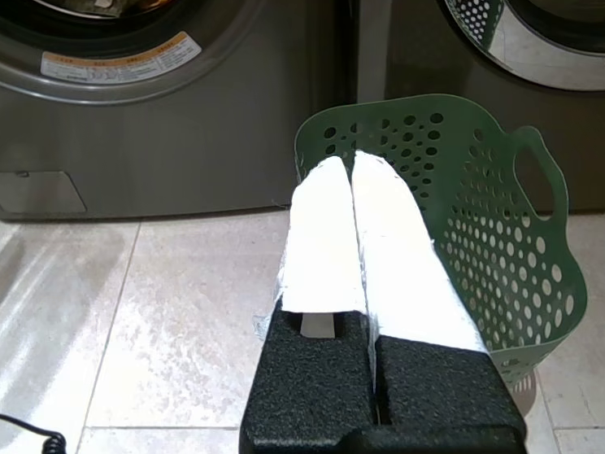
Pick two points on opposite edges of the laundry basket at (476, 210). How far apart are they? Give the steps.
Real size ≈ 38.8 cm
Edge pixels: (369, 103), (582, 317)
Size in the image = √((582 − 369)² + (317 − 103)²) = 302 px
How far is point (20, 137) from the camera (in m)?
0.857
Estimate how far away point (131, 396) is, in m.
0.791
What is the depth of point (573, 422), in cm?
74.4
